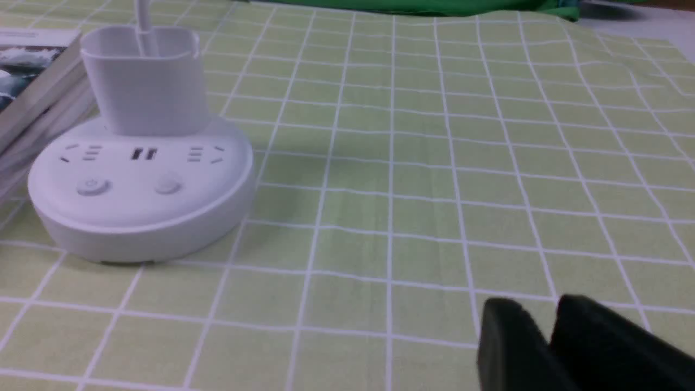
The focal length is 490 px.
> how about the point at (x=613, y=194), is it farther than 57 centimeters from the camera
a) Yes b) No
b
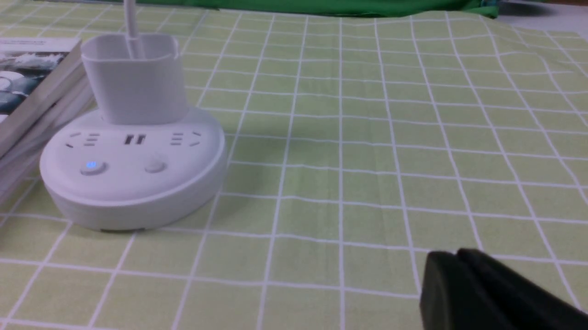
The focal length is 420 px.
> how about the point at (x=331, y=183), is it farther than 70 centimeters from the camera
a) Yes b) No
b
